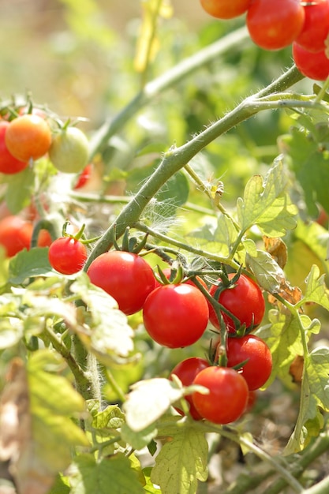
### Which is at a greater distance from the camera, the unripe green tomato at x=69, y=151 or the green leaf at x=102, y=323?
the unripe green tomato

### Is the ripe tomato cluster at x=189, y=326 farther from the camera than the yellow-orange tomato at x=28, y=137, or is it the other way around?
the yellow-orange tomato

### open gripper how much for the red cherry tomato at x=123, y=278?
approximately 1.1in

